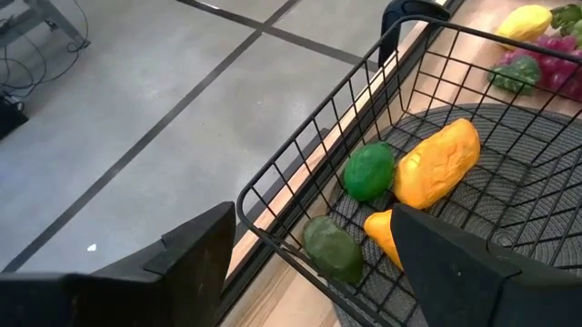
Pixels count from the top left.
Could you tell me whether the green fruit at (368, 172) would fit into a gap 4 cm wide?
Nope.
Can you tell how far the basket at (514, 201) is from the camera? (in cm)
About 31.6 cm.
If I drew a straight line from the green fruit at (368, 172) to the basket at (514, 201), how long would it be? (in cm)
Best guess: 16.2 cm.
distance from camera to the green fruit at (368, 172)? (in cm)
31.6 cm from the camera.
